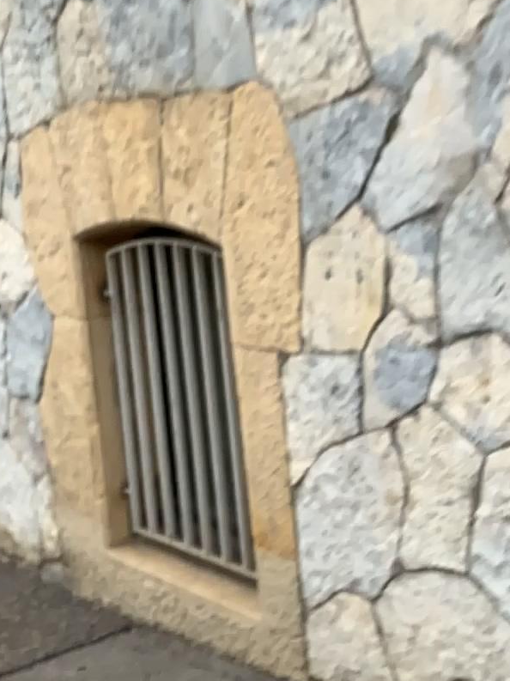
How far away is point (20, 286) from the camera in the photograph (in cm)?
468

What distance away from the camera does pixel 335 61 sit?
9.92ft

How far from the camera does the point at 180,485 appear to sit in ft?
13.6

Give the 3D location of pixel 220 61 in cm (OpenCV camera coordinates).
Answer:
(-9, -70, 342)

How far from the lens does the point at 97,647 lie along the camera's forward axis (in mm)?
4124

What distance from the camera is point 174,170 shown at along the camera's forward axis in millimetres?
3699

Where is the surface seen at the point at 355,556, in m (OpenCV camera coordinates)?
(0.24, 0.51, 3.31)

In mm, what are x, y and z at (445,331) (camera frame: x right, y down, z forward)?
(395, -19, 2876)

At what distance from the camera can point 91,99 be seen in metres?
4.06

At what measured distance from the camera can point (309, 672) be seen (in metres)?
3.54

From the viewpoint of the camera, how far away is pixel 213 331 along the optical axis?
12.5 feet

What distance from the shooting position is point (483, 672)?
2976 millimetres
